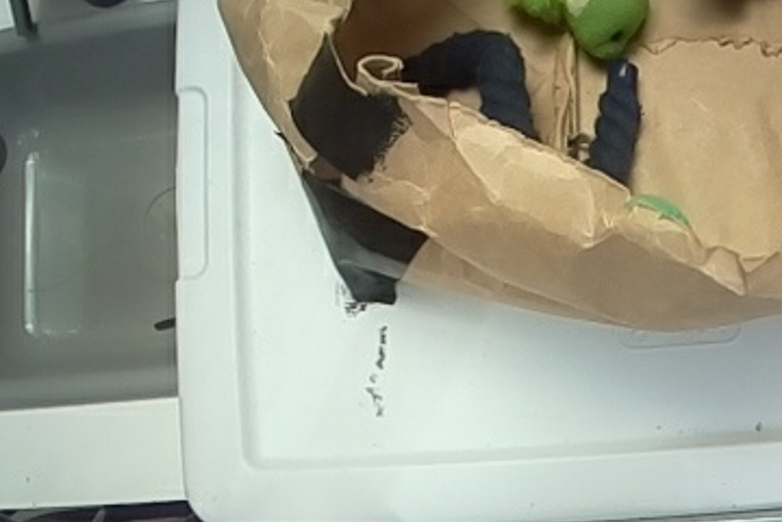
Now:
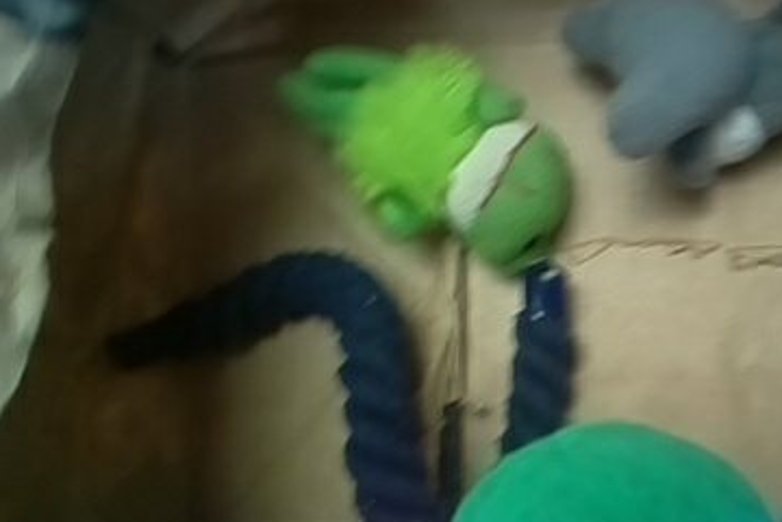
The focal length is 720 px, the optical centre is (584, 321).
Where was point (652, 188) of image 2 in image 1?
[705, 3]
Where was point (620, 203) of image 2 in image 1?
[683, 13]
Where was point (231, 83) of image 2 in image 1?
out of view
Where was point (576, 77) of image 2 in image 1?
out of view
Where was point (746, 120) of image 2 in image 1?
out of view
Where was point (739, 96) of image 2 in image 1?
out of view
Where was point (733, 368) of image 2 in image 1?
[766, 122]
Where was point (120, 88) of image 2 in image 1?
out of view
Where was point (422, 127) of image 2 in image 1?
out of view
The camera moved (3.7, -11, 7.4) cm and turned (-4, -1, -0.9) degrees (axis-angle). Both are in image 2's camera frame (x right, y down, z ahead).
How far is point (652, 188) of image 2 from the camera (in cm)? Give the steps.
Match in image 1: (705, 3)
Lens distortion: small
With the camera's turn undone = (705, 3) rotated by (4, 1, 0.9) degrees = (728, -58)
Parallax in y = -58 - 188 = -246 px
Pixels from centre = -58 - 321 = -379 px
Depth = (focal length * move down - pixels from centre * move ahead) / parallax = (720 * (-11) - (-379) * 7.4) / (-246) = (-7920 - (-2804.6)) / (-246) = -5115.4 / (-246) = 20.8 cm
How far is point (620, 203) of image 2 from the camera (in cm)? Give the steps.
Match in image 1: (683, 13)
Lens distortion: small
With the camera's turn undone = (683, 13) rotated by (4, 1, 0.9) degrees = (705, -48)
Parallax in y = -48 - 203 = -251 px
Pixels from centre = -48 - 321 = -369 px
Depth = (focal length * move down - pixels from centre * move ahead) / parallax = (720 * (-11) - (-369) * 7.4) / (-251) = (-7920 - (-2730.6)) / (-251) = -5189.4 / (-251) = 20.7 cm
